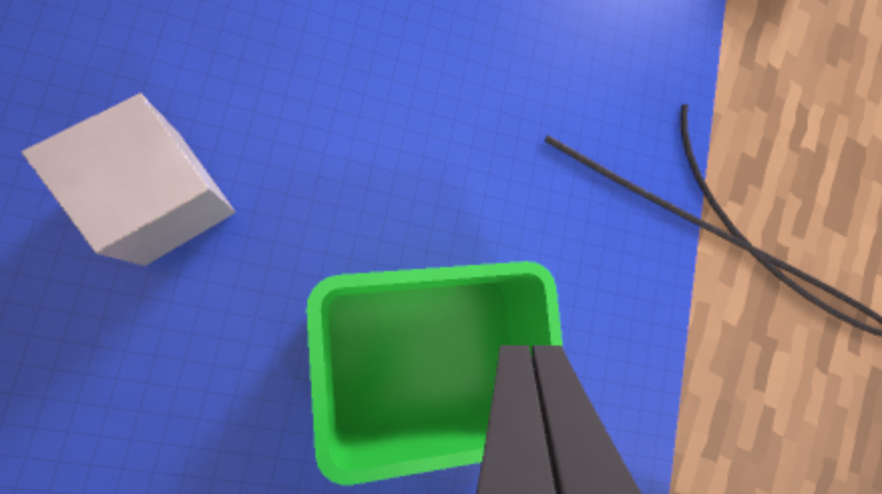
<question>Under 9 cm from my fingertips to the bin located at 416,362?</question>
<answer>No.</answer>
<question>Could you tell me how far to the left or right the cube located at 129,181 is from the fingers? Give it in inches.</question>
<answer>6.0 in to the left.</answer>
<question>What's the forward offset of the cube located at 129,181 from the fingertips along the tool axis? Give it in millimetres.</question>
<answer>Approx. 104 mm.</answer>
